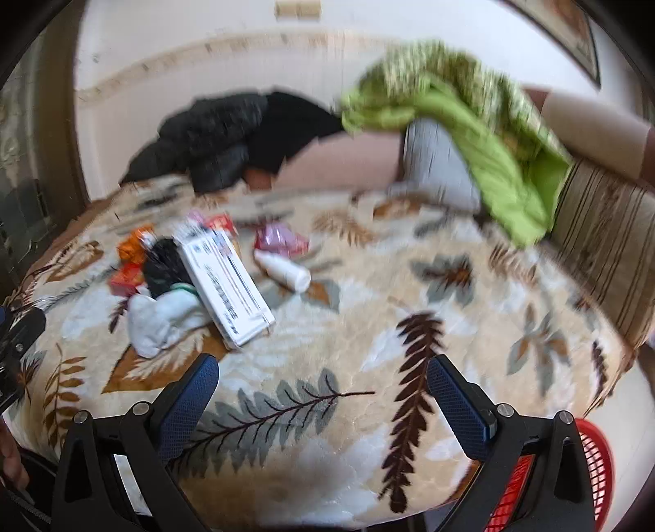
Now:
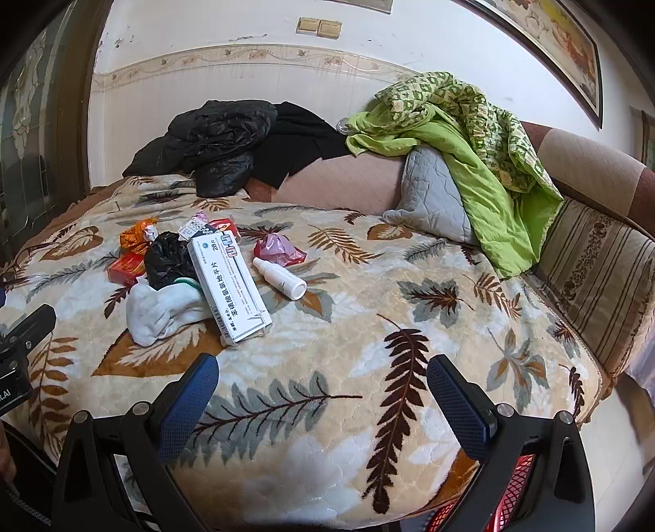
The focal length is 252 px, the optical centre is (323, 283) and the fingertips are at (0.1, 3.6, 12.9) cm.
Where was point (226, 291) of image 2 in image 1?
[223, 293]
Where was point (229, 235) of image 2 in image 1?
[221, 234]
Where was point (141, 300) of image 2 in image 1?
[140, 312]
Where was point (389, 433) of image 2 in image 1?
[404, 429]
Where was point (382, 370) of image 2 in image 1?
[396, 360]
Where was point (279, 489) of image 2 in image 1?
[292, 494]
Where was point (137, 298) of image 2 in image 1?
[136, 310]
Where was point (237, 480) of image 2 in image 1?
[249, 488]
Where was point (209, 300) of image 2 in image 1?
[207, 304]
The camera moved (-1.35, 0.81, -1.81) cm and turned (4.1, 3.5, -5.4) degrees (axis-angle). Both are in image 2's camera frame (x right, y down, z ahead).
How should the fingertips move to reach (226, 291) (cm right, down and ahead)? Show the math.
Same point in image 1: (223, 293)
Lens distortion: small
Corrected for the turn = (223, 293) rotated by (-4.1, -3.5, 5.4) degrees = (203, 301)
Parallax in x = 203 − 226 = -23 px
Pixels from centre = 203 − 323 = -120 px
Depth = (focal length × move right − pixels from centre × move ahead) ÷ parallax = (252 × (-1.35) − (-120) × (-1.81)) ÷ (-23) = (-340.2 − 217.2) ÷ (-23) = -557.4 ÷ (-23) = 24.2 cm
Right of the camera ≈ -9.8 cm
Down from the camera ≈ 0.9 cm
From the fingertips = (right, down, depth) − fingertips = (-9.8, 0.9, 24.2) − (0.1, 3.6, 12.9) = (-9.9, -2.7, 11.3) cm
Would closing now pinch that exact spot? no
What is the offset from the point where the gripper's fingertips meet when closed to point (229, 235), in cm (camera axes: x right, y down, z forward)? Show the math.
Same point in image 1: (221, 234)
Lens distortion: small
Corrected for the turn = (221, 234) rotated by (-4.1, -3.5, 5.4) degrees = (208, 241)
Parallax in x = 208 − 229 = -21 px
Pixels from centre = 208 − 323 = -115 px
Depth = (focal length × move right − pixels from centre × move ahead) ÷ parallax = (252 × (-1.35) − (-115) × (-1.81)) ÷ (-21) = (-340.2 − 208.15) ÷ (-21) = -548.35 ÷ (-21) = 26.1 cm
Right of the camera ≈ -10.4 cm
Down from the camera ≈ -5.3 cm
From the fingertips = (right, down, depth) − fingertips = (-10.4, -5.3, 26.1) − (0.1, 3.6, 12.9) = (-10.5, -8.9, 13.2) cm
Would closing now pinch that exact spot? no
